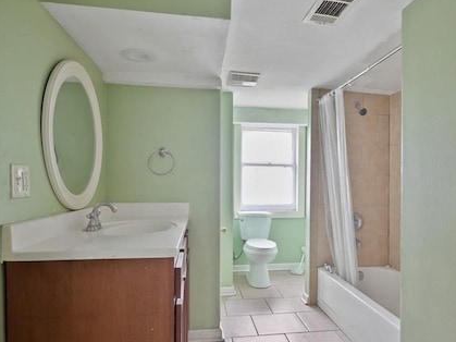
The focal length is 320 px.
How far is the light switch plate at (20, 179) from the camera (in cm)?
124.1
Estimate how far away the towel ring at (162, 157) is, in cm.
240.8
